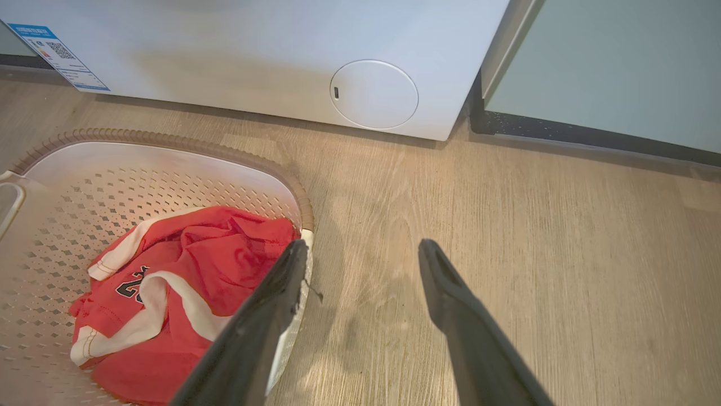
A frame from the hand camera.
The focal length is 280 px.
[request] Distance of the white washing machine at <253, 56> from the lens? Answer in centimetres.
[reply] Its depth is about 31.8 centimetres.
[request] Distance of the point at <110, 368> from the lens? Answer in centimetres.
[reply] Its depth is about 24.7 centimetres.
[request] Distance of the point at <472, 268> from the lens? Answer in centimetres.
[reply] Its depth is about 36.7 centimetres.
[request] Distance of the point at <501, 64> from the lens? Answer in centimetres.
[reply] Its depth is about 29.3 centimetres.
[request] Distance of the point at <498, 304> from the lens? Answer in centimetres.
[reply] Its depth is about 35.0 centimetres.
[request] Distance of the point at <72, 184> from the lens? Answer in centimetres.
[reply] Its depth is about 27.6 centimetres.
